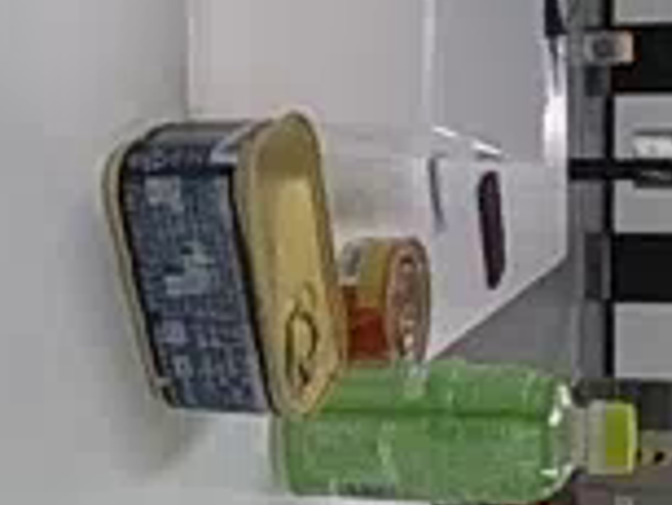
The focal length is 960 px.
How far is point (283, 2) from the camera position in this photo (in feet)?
1.297

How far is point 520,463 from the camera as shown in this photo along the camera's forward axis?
1.349 feet

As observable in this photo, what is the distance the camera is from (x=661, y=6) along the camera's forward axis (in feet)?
33.797

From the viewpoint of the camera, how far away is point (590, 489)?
8103 mm

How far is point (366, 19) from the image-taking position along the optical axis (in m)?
0.384
